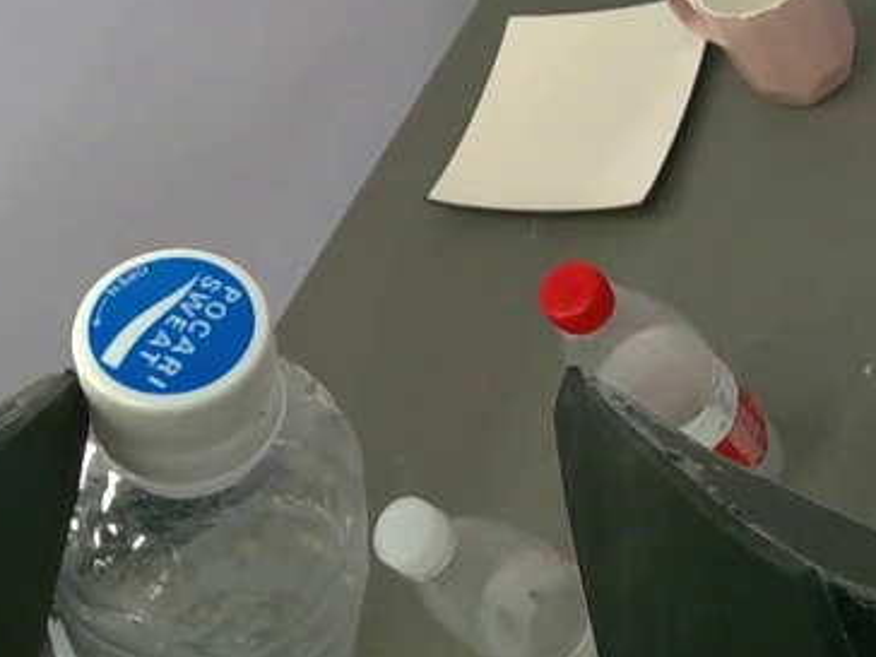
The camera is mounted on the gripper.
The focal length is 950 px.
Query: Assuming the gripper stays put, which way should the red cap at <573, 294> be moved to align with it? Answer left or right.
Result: left
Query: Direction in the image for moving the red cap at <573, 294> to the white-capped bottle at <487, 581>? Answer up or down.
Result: down
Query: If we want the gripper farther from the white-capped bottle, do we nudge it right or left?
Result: left
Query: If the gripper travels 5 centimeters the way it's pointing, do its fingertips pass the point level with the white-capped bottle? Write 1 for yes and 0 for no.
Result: 0
